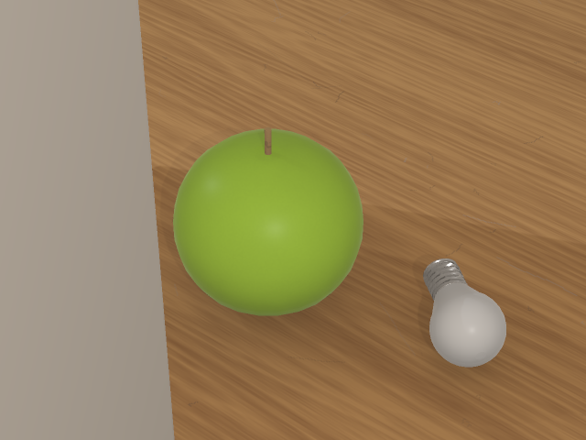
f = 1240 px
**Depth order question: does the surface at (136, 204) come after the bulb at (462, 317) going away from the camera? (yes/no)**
No.

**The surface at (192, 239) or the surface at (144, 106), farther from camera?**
The surface at (192, 239).

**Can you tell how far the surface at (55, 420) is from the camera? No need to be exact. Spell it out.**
Two hundred seventy-four millimetres.

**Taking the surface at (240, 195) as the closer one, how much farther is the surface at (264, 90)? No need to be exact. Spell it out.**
One hundred fifty millimetres.

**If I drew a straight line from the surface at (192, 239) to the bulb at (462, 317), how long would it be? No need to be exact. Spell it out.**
Ninety-seven millimetres.

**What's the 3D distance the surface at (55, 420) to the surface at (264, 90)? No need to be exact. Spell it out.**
Three hundred seventeen millimetres.

